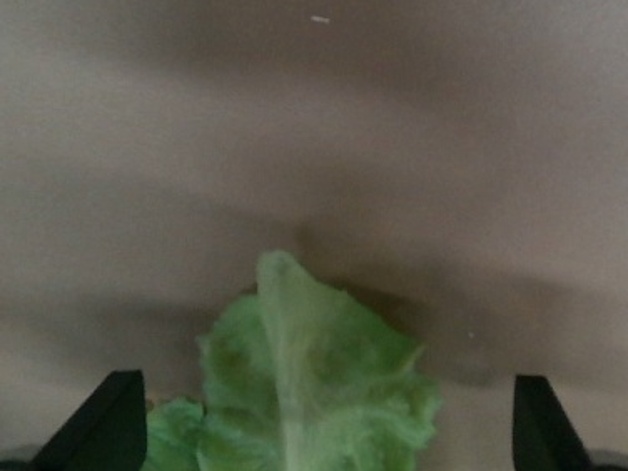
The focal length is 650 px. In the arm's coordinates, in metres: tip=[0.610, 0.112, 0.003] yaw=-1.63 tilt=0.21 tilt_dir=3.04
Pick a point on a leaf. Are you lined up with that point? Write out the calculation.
Leaf: pixel (299, 425)
Going straight down, the gripper lands at: (335, 393)
Error right in the image ≈ -0.008 m
Error up in the image ≈ -0.002 m
Image right, in the arm's axes = (cos(yaw), sin(yaw)) = (cos(-1.63), sin(-1.63)) = (-0.059, -0.998)
Image up, in the arm's axes = (-sin(yaw), cos(yaw)) = (0.998, -0.059)
Move = error right × image right + error up × image up = -0.008 × (-0.059, -0.998) + (-0.002) × (0.998, -0.059) = (-0.002, 0.008) m
New position = tip + move = (0.610, 0.112) + (-0.002, 0.008) = (0.608, 0.120) m
Length of the move = √((-0.002)² + 0.008²) = 0.008 m
Lined up (within 0.02 m)? 0.008 < 0.02, so yes
